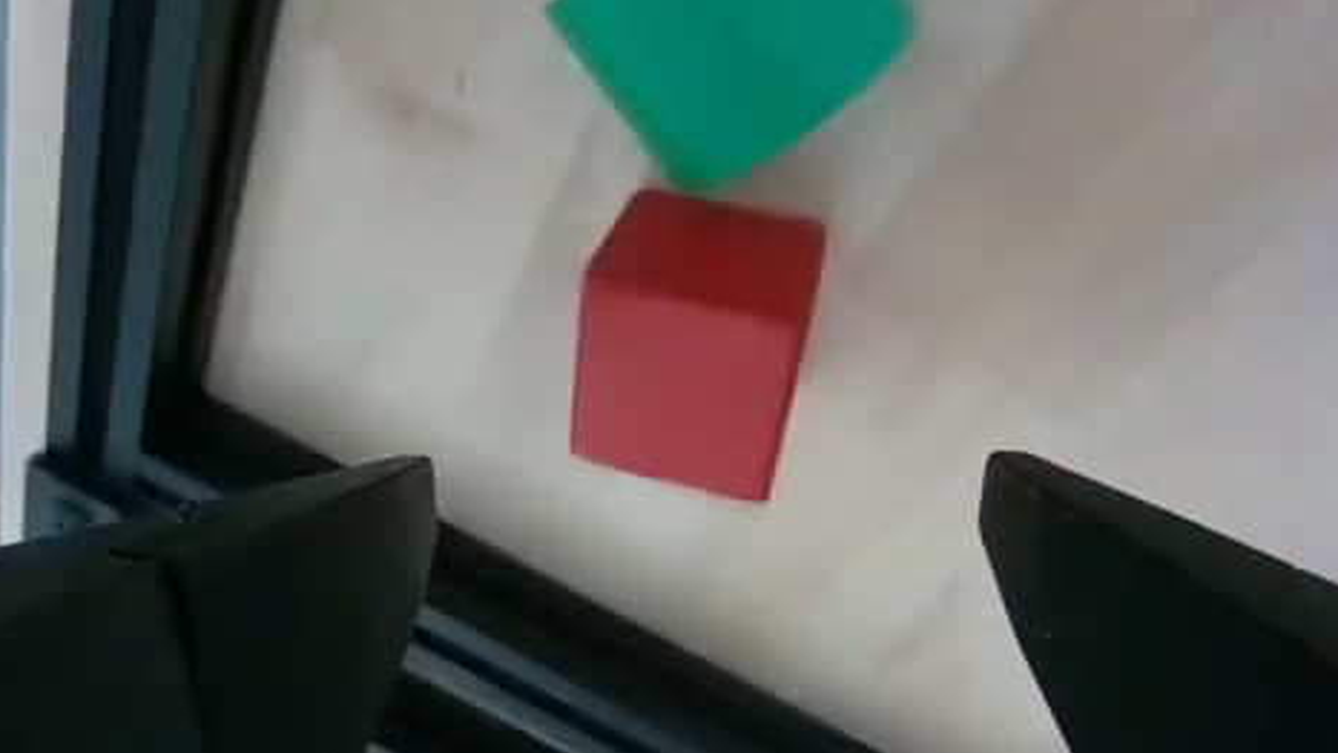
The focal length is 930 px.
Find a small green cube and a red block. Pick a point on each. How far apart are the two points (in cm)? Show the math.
Small green cube: pixel (733, 21), depth ≈ 11.1 cm
Red block: pixel (702, 288), depth ≈ 12.0 cm
Difference across the image ≈ 3.2 cm
Depth difference = 12.0 − 11.1 = 0.9 cm
Total distance = √(difference across the image² + depth difference²) = √(3.2² + 0.9²) = 3.3 cm
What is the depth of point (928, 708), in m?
0.18
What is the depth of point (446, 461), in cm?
18.1
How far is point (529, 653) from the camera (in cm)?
18.4
